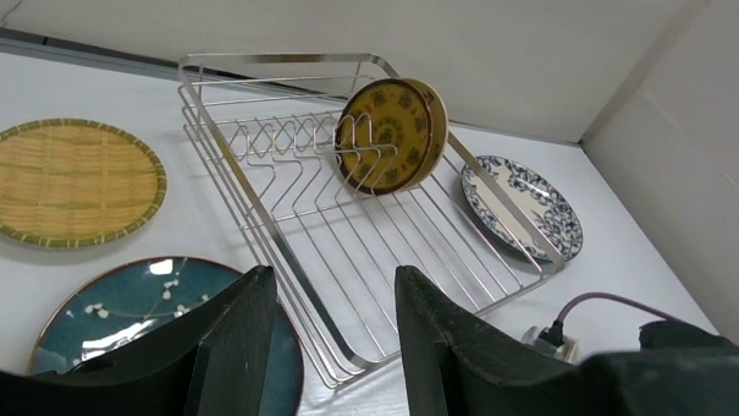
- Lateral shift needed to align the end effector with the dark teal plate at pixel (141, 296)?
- Around 7.3 in left.
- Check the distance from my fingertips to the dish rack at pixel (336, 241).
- approx 17.1 in
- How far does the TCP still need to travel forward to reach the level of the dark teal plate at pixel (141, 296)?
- 5.5 in in the pointing direction.
